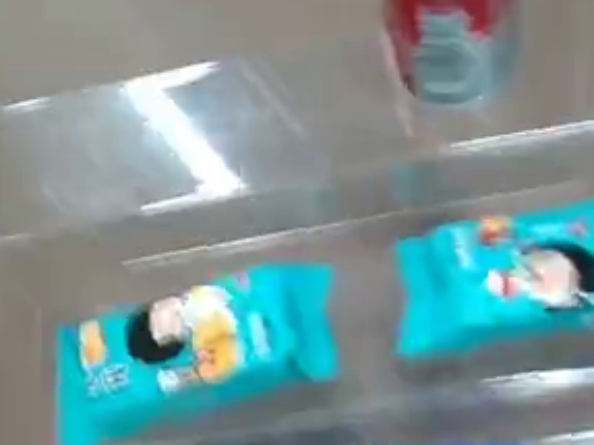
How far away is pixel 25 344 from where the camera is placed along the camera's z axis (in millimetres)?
509

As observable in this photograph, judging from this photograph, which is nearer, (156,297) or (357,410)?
(357,410)

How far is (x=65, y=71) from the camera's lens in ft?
2.045

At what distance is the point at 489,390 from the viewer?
0.416 metres

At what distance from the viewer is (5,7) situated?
26.70 inches

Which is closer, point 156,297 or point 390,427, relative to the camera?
point 390,427

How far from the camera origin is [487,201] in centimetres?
47.7

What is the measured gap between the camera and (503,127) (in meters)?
0.327

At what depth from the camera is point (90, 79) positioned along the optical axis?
61.2 cm

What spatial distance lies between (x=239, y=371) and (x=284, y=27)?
0.333m

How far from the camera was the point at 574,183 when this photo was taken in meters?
0.468

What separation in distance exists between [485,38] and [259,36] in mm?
312

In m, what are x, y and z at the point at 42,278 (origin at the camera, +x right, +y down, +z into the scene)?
(-0.165, 0.038, 0.532)

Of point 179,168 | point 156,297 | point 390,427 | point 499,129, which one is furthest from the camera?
point 156,297

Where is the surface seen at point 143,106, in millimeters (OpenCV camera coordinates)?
(-68, -51, 376)

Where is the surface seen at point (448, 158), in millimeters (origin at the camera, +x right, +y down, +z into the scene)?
(62, -26, 330)

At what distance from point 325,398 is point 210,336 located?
125 mm

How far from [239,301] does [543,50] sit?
0.979 feet

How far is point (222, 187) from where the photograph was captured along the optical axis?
34.5cm

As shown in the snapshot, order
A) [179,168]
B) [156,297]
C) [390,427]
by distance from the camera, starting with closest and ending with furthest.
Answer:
[179,168]
[390,427]
[156,297]

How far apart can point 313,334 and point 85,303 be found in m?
0.232
